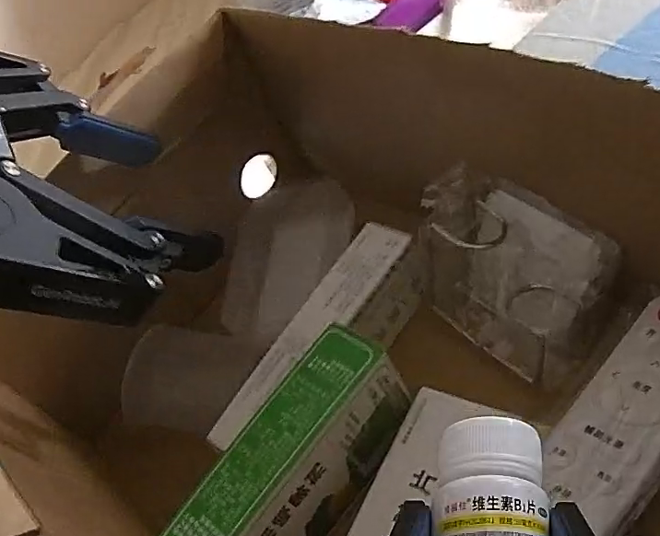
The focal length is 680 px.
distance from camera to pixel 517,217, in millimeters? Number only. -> 267
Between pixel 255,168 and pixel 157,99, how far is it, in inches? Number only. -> 3.2
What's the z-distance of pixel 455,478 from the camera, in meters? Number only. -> 0.127
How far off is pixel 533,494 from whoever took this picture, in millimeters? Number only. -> 119
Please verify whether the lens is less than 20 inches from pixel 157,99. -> yes
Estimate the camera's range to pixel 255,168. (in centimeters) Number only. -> 38.5
